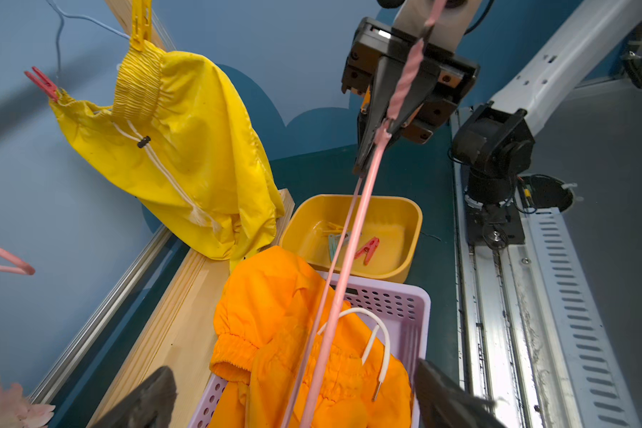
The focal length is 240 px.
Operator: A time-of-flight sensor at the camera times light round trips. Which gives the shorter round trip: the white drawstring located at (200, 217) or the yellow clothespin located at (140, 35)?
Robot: the yellow clothespin
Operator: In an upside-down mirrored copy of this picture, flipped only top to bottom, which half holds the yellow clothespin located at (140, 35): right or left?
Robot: left
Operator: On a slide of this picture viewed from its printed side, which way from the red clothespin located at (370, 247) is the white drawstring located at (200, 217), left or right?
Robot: left
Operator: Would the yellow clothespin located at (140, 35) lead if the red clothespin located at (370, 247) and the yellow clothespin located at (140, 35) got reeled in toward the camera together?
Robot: yes
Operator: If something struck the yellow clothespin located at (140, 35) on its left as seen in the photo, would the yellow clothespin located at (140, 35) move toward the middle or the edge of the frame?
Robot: the middle
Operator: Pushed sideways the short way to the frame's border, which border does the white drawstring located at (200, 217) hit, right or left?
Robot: left
